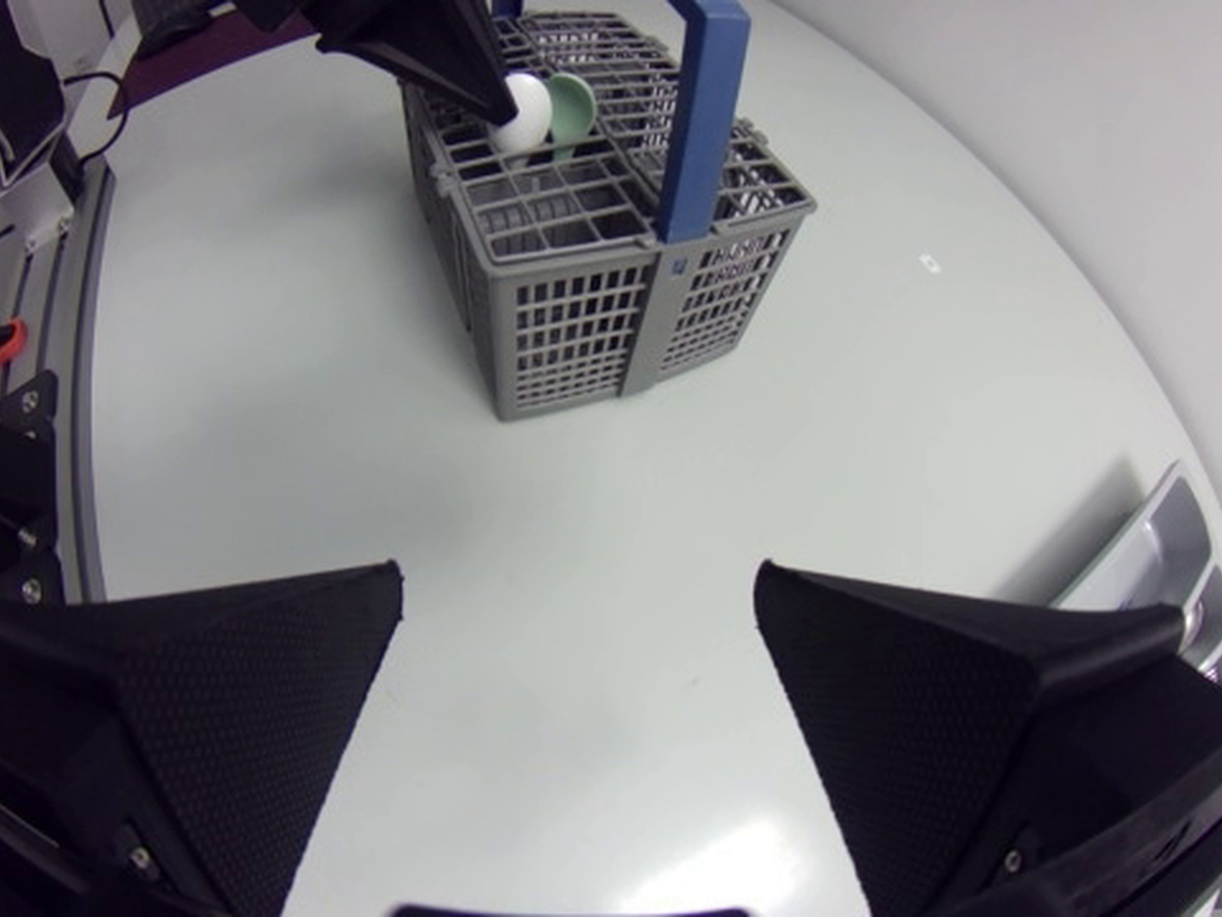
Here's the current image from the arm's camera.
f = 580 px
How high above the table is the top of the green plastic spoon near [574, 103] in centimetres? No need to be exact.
15

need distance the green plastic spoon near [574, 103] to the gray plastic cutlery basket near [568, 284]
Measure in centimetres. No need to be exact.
8

